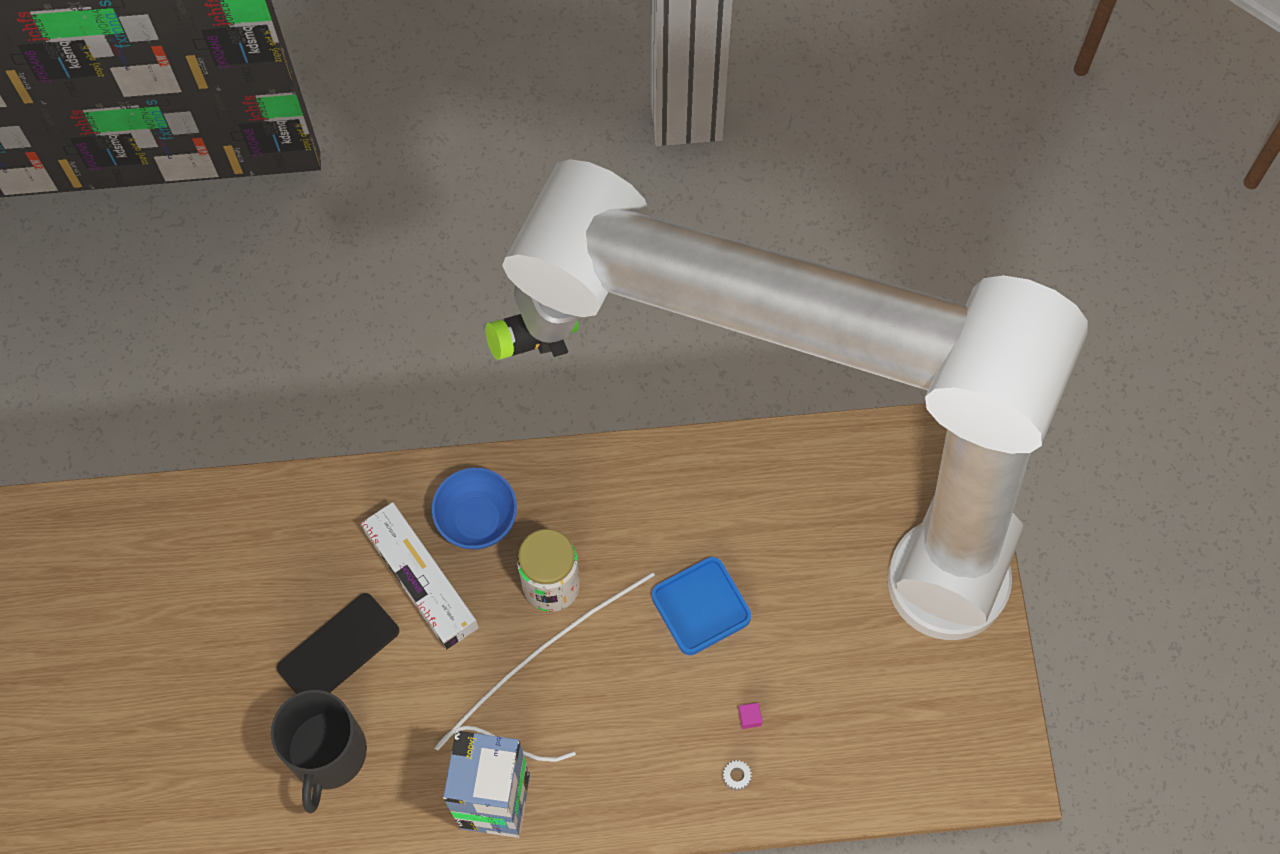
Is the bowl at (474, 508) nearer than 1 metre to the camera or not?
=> No
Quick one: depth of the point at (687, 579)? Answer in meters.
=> 2.25
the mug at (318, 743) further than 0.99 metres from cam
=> Yes
